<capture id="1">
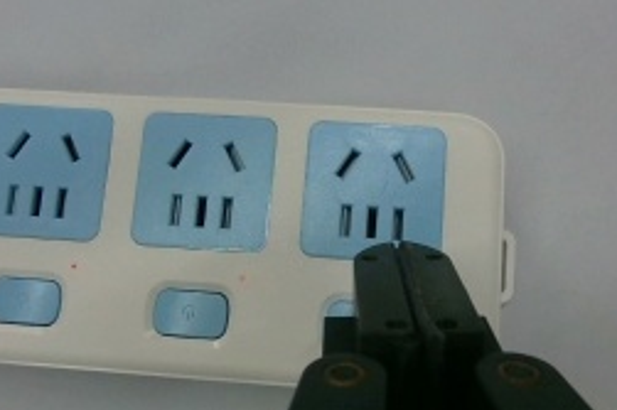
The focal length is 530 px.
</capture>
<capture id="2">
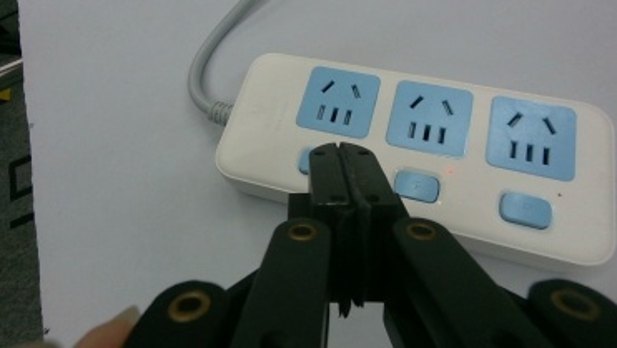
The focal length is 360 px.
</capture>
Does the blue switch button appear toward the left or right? Right
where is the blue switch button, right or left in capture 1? Left
